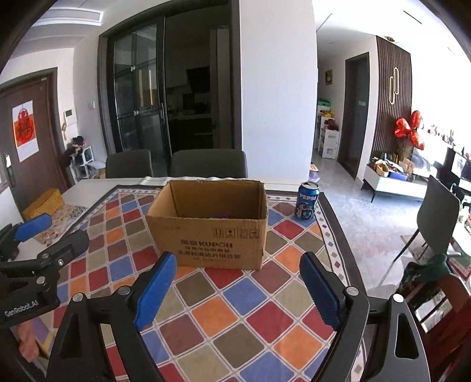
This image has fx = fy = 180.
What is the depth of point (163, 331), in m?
0.255
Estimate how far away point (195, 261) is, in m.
0.378
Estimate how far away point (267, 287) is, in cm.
34.6
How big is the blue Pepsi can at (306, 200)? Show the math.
Actual size ≈ 11.7 cm
Edge pixels: (303, 220), (310, 181)
Size in pixels = √((310 - 303)² + (220 - 181)²) = 40 px
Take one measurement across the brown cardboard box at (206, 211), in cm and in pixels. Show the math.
Actual size ≈ 20.2 cm
Edge pixels: (203, 267), (208, 180)
Size in pixels = √((208 - 203)² + (267 - 180)²) = 87 px
